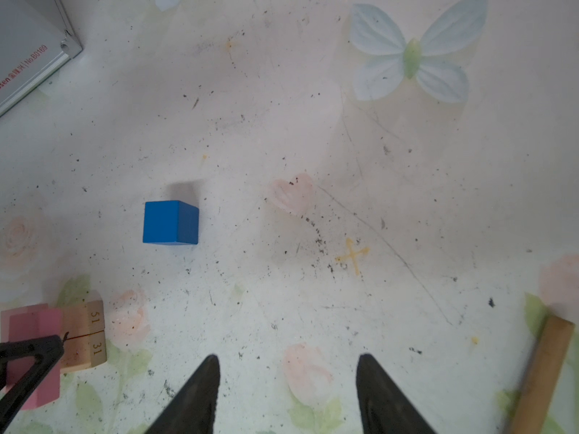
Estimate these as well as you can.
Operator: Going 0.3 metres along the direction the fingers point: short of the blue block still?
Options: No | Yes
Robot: No
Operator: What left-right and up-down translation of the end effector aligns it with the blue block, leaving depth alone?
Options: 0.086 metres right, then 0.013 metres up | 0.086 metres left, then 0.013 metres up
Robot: 0.086 metres left, then 0.013 metres up
